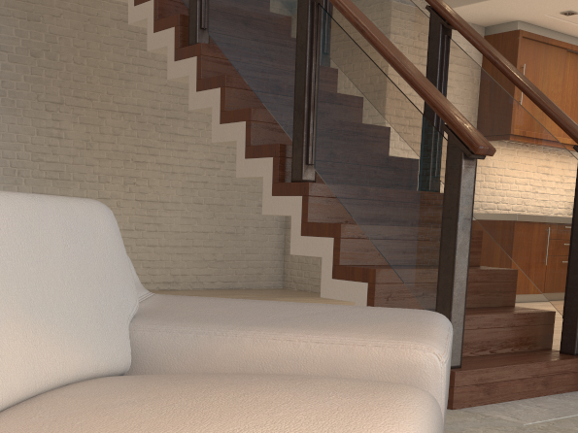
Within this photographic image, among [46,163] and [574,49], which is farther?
[574,49]

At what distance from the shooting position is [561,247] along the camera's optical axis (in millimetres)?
4103

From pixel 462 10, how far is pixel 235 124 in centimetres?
470

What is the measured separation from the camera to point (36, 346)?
1.47m

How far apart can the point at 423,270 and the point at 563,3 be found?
5489mm

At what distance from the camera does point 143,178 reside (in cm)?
864

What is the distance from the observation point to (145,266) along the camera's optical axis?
8646 mm

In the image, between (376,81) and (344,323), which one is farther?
(376,81)

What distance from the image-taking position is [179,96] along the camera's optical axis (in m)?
8.89

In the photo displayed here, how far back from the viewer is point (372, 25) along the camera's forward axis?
13.0 feet

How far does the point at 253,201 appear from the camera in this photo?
9444 millimetres

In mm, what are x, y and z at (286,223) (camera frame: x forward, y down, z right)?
(9695, 91, -31)

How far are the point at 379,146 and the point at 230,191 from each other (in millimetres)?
5507

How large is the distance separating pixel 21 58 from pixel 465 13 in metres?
4.20

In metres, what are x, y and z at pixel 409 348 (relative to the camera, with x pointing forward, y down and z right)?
(1.75, 0.27, 0.25)

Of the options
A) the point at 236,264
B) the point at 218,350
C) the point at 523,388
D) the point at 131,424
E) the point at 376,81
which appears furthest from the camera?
the point at 236,264

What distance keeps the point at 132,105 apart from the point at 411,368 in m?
7.20

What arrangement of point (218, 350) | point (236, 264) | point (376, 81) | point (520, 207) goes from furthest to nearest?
point (236, 264) > point (520, 207) > point (376, 81) > point (218, 350)

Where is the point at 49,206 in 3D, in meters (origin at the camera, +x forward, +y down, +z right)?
(1.70, -0.02, -0.47)

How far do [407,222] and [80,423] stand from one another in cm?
261

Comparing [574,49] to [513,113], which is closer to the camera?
[513,113]

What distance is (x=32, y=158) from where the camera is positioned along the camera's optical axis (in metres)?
7.98

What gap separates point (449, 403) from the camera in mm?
3370
